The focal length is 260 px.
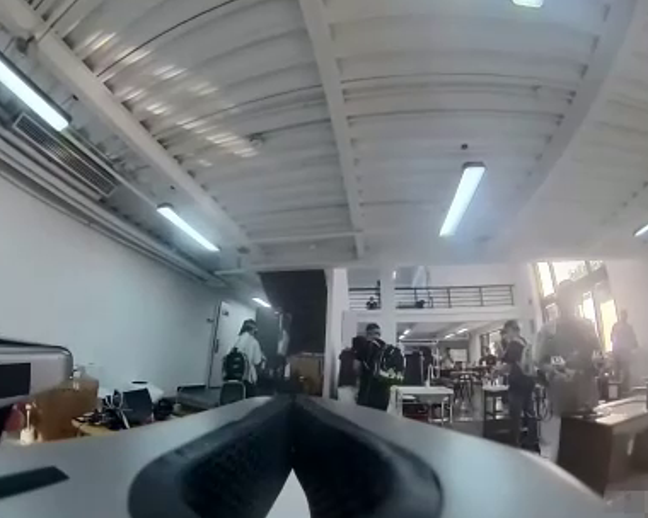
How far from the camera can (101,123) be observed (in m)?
1.65

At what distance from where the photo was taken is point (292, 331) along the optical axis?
463.1cm

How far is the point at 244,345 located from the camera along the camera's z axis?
2860mm

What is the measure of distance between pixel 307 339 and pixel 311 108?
12.705 ft

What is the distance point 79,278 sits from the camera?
2395 mm

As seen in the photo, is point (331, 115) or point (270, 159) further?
point (270, 159)

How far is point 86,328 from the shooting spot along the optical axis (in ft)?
7.93

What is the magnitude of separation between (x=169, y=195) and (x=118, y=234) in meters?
1.03

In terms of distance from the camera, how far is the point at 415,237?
143.97 inches

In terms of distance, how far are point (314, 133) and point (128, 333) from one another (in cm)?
365.2

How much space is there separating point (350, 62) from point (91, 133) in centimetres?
234.5

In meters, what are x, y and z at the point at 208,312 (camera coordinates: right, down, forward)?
(-2.415, 1.135, 5.027)

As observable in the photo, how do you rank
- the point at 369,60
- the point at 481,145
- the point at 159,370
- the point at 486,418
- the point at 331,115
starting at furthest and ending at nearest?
1. the point at 159,370
2. the point at 486,418
3. the point at 481,145
4. the point at 331,115
5. the point at 369,60

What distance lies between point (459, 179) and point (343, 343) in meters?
3.42

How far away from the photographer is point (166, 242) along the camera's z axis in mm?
3700

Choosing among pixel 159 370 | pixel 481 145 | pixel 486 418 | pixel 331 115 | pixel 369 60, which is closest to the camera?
pixel 369 60

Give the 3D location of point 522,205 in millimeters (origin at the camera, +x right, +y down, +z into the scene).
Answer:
(2170, -589, 2458)

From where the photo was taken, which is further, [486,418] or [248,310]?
[248,310]

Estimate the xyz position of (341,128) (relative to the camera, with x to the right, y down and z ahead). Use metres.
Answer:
(0.145, -0.973, 1.818)

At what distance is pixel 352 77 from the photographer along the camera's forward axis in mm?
1546

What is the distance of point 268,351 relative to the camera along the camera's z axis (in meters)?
3.97

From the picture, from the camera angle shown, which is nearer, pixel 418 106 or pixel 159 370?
pixel 418 106

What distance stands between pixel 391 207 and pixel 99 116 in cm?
299.4
